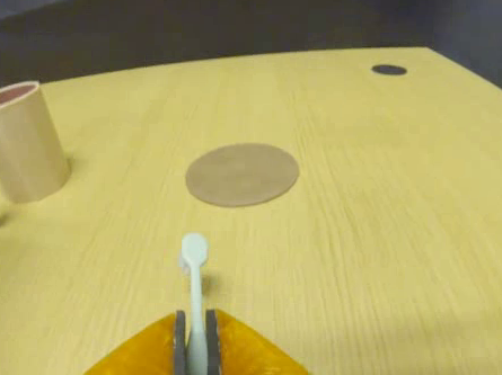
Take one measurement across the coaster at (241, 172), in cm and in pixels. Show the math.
Real size ≈ 9.7 cm
Edges: (185, 175), (298, 175)
Apparent size = 298 − 185 = 113 px
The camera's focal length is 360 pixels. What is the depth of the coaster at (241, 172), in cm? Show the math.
Distance = focal length × real size ÷ apparent size = 360 × 9.7 ÷ 113 = 30.9 cm
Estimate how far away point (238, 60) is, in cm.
63.0
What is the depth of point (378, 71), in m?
0.488
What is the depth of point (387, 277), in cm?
17.8
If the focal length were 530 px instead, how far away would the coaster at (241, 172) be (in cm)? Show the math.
Distance = focal length × real size ÷ apparent size = 530 × 9.7 ÷ 113 = 45.5 cm
